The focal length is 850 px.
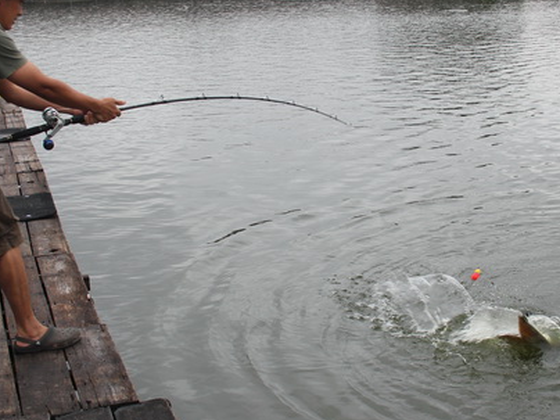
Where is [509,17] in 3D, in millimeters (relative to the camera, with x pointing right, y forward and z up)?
(9862, 35962, 8284)

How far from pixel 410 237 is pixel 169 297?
2566mm

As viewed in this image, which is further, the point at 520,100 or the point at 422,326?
the point at 520,100

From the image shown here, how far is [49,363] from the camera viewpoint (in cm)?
419

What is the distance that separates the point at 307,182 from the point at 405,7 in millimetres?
36071

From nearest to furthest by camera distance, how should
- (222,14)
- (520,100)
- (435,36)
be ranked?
(520,100)
(435,36)
(222,14)

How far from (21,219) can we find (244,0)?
54.5 m

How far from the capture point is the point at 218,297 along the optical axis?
714cm

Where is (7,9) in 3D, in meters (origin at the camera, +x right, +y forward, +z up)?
(-1.34, 4.26, 0.99)

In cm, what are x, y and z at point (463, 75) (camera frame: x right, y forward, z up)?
(419, 1915, 307)

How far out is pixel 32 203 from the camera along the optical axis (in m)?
6.96

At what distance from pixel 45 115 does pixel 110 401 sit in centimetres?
200

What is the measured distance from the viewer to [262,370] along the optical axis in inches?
229

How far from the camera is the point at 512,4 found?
44345 mm

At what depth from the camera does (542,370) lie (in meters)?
5.58

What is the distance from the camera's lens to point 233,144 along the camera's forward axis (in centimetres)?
1278

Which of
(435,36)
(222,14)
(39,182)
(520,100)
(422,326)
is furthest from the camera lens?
(222,14)

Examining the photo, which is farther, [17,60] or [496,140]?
[496,140]

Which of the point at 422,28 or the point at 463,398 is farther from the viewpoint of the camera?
the point at 422,28

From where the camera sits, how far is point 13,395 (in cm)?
391

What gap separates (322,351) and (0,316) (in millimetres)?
2269

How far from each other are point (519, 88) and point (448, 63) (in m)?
4.48

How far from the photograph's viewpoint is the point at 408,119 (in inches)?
558
